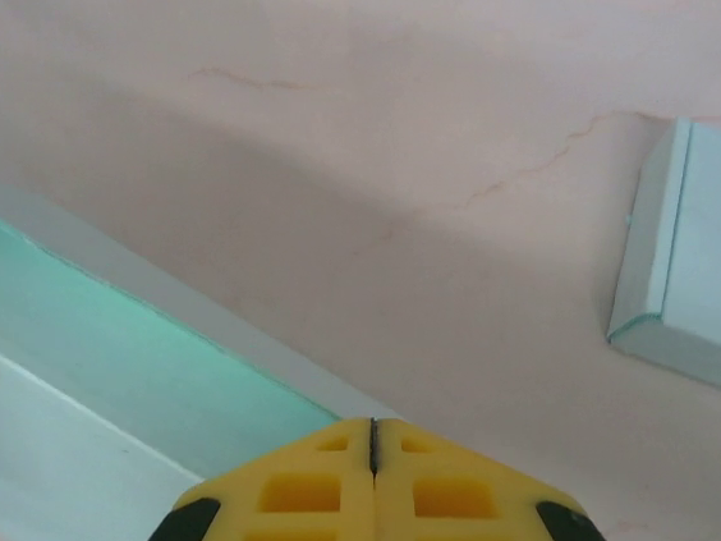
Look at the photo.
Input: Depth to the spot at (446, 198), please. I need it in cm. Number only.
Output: 26.5
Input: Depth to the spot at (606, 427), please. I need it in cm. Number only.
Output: 21.8
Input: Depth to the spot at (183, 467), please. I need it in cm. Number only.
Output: 10.0
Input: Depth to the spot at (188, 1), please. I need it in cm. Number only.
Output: 32.9
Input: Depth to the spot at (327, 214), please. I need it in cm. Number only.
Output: 26.5
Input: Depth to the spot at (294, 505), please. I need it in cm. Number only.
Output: 7.3
